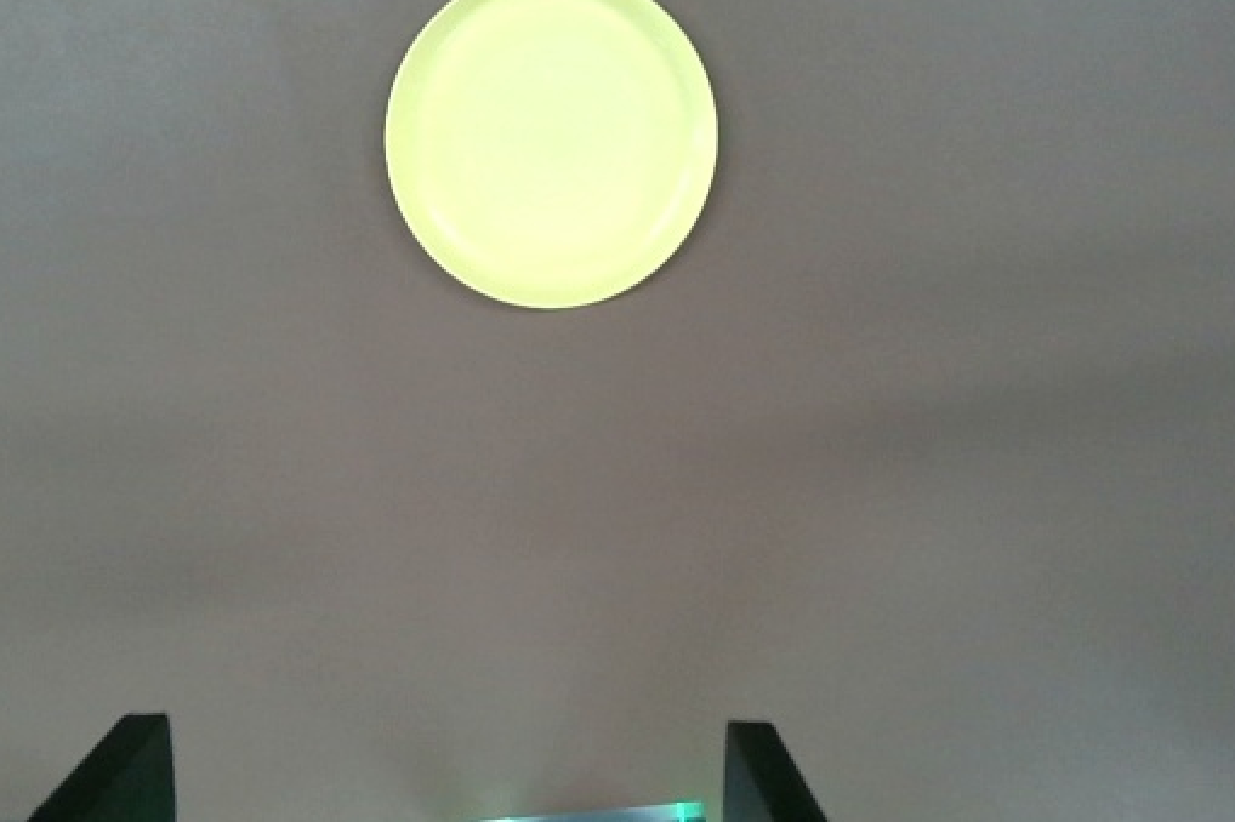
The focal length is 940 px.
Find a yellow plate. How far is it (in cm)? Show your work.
Position in the image: (551, 137)
Endpoints: (384, 138), (719, 138)
Span in pixels = 719 - 384 = 335 px
Actual span ≈ 18.7 cm
Distance = focal length * actual span / span in pixels = 940 * 18.7 / 335 = 52.5 cm
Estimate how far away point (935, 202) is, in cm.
53.8
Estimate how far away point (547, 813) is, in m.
0.690
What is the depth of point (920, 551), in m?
0.608
